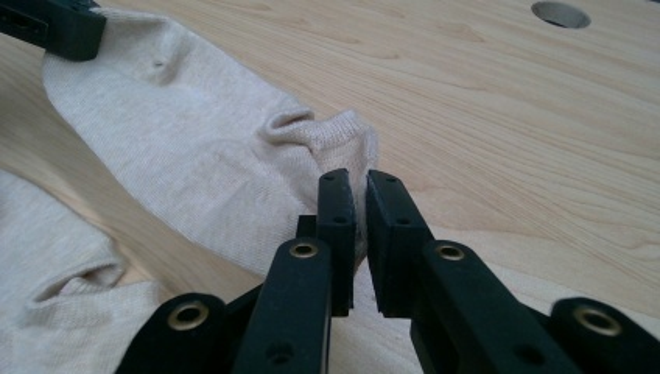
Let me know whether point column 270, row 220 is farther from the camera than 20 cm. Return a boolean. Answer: false
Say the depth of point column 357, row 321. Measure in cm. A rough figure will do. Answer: 13 cm
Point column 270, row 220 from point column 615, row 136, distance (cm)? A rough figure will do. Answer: 23 cm
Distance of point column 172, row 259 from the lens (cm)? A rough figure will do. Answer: 14 cm
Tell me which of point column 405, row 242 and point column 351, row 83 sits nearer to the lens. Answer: point column 405, row 242
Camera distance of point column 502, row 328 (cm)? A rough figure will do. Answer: 5 cm
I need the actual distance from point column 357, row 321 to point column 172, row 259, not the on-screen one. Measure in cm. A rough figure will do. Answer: 8 cm
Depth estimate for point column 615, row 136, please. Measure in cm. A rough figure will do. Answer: 21 cm
